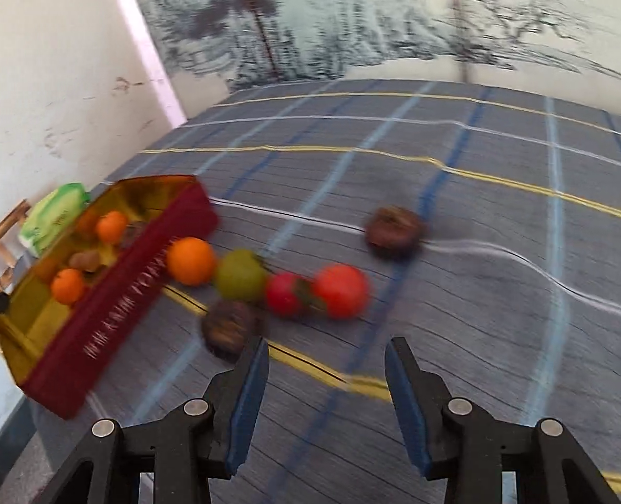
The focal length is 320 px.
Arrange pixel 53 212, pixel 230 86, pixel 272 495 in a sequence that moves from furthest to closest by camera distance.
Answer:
pixel 230 86 → pixel 53 212 → pixel 272 495

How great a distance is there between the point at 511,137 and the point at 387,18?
460 millimetres

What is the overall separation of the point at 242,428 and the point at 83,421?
193mm

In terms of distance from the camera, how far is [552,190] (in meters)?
0.220

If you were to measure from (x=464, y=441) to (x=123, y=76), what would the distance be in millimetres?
1335

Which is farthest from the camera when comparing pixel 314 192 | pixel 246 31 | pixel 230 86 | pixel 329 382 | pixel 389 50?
pixel 230 86

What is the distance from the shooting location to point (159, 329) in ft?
0.713

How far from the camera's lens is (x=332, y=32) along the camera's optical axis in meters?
0.636

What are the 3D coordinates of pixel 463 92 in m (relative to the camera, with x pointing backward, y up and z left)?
(-0.429, 0.257, -0.240)

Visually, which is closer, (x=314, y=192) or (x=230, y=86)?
(x=314, y=192)

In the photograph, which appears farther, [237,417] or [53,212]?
[53,212]

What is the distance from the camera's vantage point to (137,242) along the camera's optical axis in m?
0.222

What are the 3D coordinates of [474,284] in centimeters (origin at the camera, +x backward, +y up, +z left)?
(-17.3, -1.9, -9.6)

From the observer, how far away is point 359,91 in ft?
1.711

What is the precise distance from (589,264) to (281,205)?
0.260m

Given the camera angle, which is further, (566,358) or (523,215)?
(523,215)

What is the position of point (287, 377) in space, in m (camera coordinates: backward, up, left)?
(-0.167, -0.068, 0.013)

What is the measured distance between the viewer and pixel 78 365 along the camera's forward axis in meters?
0.178

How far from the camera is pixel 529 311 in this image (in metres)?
0.145

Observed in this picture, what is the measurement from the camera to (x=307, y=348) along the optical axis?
178mm

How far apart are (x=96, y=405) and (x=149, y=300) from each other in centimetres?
9.6

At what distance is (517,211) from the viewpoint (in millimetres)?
214

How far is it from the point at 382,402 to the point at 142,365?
6.45 inches
